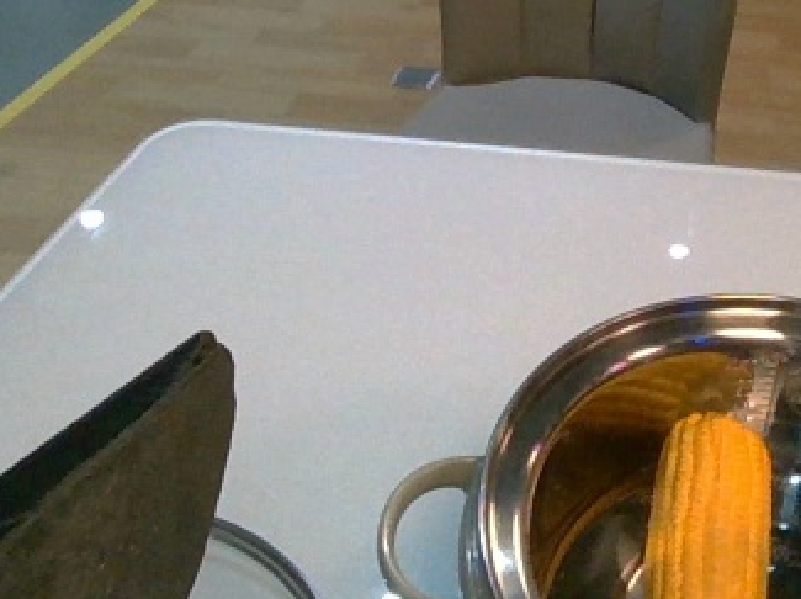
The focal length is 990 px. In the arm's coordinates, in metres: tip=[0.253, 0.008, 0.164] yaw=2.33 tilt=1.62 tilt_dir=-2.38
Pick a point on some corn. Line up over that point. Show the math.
Corn: pixel (708, 538)
Where the gripper would land: below the picture
Gap right in the picture ~ 0.060 m
Gap up in the picture ~ 0.187 m
Picture right, in the arm's axes = (cos(yaw), sin(yaw)) = (cos(2.33), sin(2.33)) = (-0.688, 0.725)
Picture up, in the arm's axes = (-sin(yaw), cos(yaw)) = (-0.725, -0.688)
Move = gap right * picture right + gap up * picture up = 0.060 * (-0.688, 0.725) + 0.187 * (-0.725, -0.688) = (-0.177, -0.085) m
Target = tip + move = (0.253, 0.008) + (-0.177, -0.085) = (0.076, -0.077) m
Distance to move = sqrt((-0.177)**2 + (-0.085)**2) = 0.196 m
Lined up before moving (within 0.02 m)? 0.196 >= 0.02, so no
